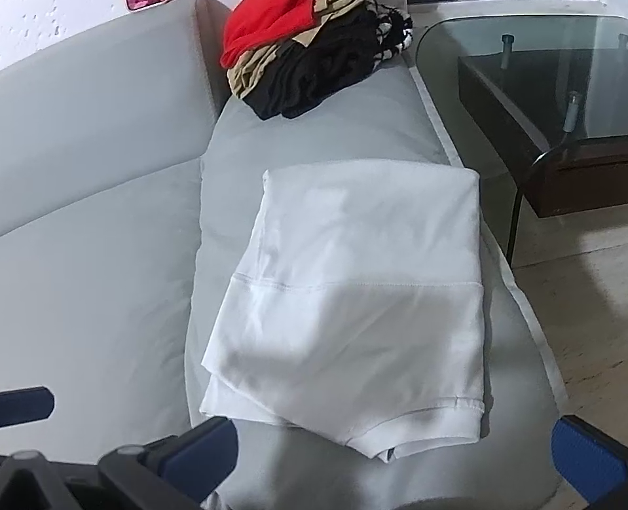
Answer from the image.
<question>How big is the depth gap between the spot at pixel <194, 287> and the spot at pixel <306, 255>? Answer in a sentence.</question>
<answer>Along the optical axis, the spot at pixel <194, 287> is offset behind the spot at pixel <306, 255> by 121 mm.</answer>
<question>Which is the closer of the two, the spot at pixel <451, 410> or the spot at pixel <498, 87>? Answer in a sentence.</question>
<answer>Of the two, the spot at pixel <451, 410> and the spot at pixel <498, 87>, the one nearest the camera is the spot at pixel <451, 410>.</answer>
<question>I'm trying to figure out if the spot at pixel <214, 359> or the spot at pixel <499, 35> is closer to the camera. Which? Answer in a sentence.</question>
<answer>Comparing the spot at pixel <214, 359> with the spot at pixel <499, 35>, the nearer to the camera is the spot at pixel <214, 359>.</answer>
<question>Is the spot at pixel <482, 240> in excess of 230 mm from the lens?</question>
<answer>Yep.</answer>
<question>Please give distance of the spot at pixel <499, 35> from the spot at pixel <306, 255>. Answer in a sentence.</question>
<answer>A string stretched from the spot at pixel <499, 35> to the spot at pixel <306, 255> would measure 661 mm.</answer>
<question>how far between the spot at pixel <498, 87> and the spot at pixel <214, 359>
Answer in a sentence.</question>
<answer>distance from the spot at pixel <498, 87> to the spot at pixel <214, 359> is roughly 565 mm</answer>
